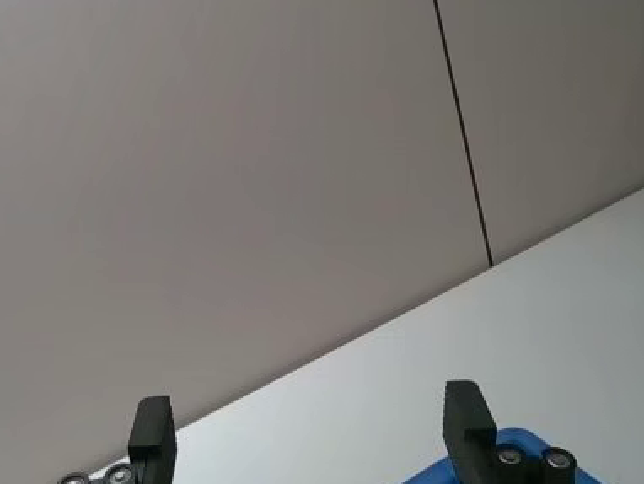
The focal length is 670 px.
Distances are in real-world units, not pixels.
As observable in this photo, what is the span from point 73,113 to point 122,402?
0.237 meters

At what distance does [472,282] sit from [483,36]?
9.38 inches

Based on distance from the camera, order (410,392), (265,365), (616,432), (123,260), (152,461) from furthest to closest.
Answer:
1. (265,365)
2. (410,392)
3. (123,260)
4. (616,432)
5. (152,461)

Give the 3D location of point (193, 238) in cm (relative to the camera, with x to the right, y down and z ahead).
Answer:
(-10.6, -0.3, 54.0)

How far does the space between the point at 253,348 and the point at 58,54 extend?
0.293 m

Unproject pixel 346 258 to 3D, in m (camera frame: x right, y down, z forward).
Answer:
(0.021, 0.015, 0.612)

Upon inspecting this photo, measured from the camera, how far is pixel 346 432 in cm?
52.8

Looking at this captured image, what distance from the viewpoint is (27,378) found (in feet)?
1.655

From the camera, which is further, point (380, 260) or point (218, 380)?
point (380, 260)

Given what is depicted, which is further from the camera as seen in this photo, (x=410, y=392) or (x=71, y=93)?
(x=410, y=392)

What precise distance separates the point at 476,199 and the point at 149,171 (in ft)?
1.063

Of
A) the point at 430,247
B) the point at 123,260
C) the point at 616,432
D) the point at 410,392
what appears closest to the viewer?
the point at 616,432

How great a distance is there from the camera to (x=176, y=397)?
1.857ft

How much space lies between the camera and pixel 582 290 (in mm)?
620

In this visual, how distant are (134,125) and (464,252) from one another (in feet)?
1.141

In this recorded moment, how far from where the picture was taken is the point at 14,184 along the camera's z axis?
469 mm

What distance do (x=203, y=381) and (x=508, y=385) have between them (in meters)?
0.249

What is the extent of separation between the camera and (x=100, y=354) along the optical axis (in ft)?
1.728

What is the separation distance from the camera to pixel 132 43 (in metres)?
0.483

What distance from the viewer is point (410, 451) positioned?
0.496 metres

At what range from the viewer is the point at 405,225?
2.072 feet

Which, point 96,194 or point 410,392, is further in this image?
point 410,392

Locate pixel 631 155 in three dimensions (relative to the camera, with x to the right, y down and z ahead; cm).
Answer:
(33.8, -9.5, 74.6)
